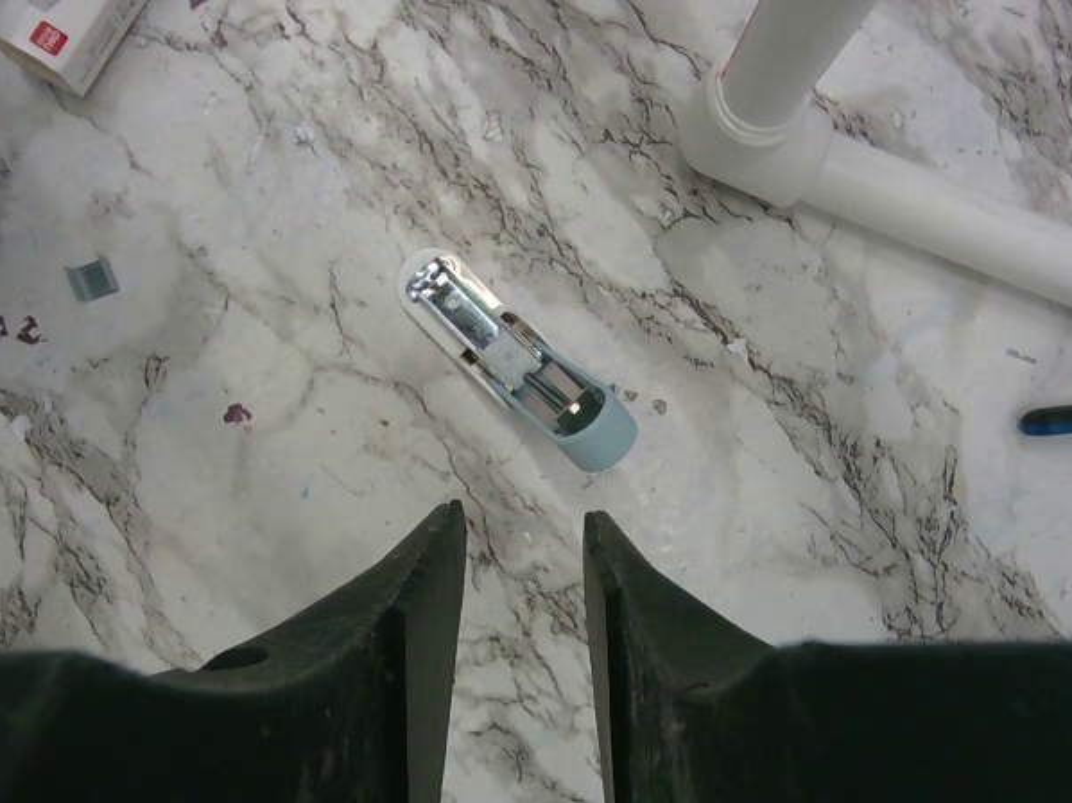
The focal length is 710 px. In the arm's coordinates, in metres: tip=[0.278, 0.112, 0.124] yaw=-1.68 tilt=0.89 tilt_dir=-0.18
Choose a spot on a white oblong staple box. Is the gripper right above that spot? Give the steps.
White oblong staple box: at (63, 40)
Going straight down, the gripper lands at: (510, 495)
Offset right in the picture ≈ -0.146 m
Offset up in the picture ≈ 0.154 m
Picture right, in the arm's axes = (cos(yaw), sin(yaw)) = (cos(-1.68), sin(-1.68)) = (-0.109, -0.994)
Picture up, in the arm's axes = (-sin(yaw), cos(yaw)) = (0.994, -0.109)
Move = offset right × picture right + offset up × picture up = -0.146 × (-0.109, -0.994) + 0.154 × (0.994, -0.109) = (0.169, 0.128) m
Goal = tip + move = (0.278, 0.112) + (0.169, 0.128) = (0.447, 0.240) m
Length of the move = √(0.169² + 0.128²) = 0.212 m
Lined up (within 0.02 m)? 0.212 ≥ 0.02, so no
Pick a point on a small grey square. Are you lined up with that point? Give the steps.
Small grey square: at (95, 282)
Going straight down, the gripper lands at: (510, 495)
Offset right in the picture ≈ -0.148 m
Offset up in the picture ≈ 0.079 m
Picture right, in the arm's axes = (cos(yaw), sin(yaw)) = (cos(-1.68), sin(-1.68)) = (-0.109, -0.994)
Picture up, in the arm's axes = (-sin(yaw), cos(yaw)) = (0.994, -0.109)
Move = offset right × picture right + offset up × picture up = -0.148 × (-0.109, -0.994) + 0.079 × (0.994, -0.109) = (0.095, 0.139) m
Goal = tip + move = (0.278, 0.112) + (0.095, 0.139) = (0.373, 0.251) m
Length of the move = √(0.095² + 0.139²) = 0.168 m
Lined up (within 0.02 m)? 0.168 ≥ 0.02, so no
